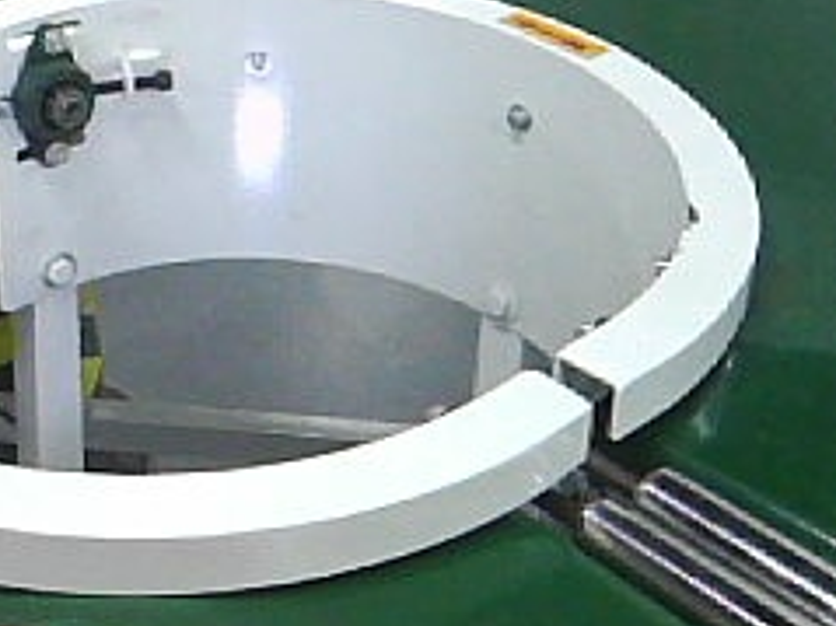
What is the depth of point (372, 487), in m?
0.748
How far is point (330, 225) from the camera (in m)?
1.315
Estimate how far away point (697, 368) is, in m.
0.857
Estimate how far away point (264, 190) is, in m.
1.311
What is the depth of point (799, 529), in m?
0.798
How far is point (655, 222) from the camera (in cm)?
104.3
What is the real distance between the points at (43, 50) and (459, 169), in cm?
30.9
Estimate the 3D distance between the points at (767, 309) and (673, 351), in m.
0.128
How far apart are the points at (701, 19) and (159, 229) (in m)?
0.438
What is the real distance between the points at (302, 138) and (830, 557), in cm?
57.6
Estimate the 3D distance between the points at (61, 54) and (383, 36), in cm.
22.9
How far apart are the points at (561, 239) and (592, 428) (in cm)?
38.5
